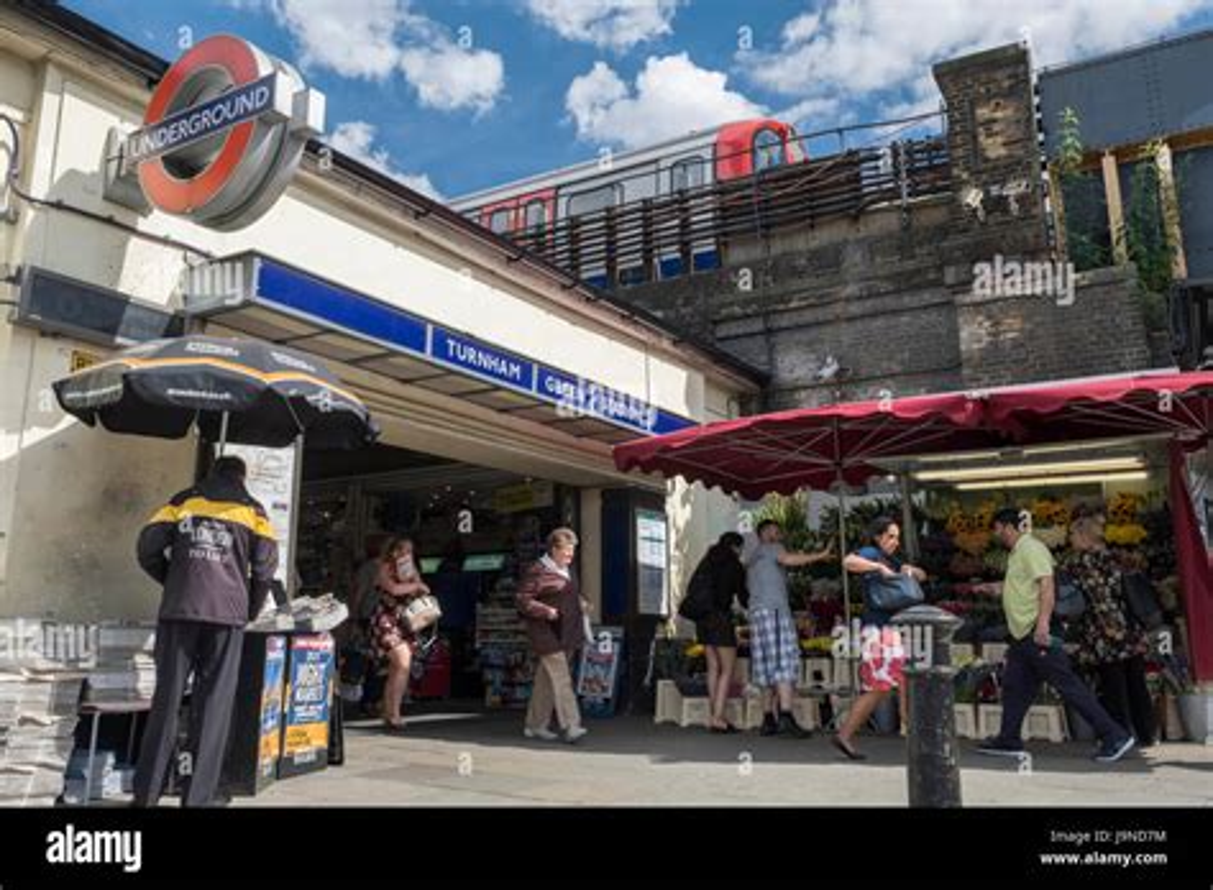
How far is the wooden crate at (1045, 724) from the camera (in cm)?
832.0
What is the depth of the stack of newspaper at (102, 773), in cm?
539.1
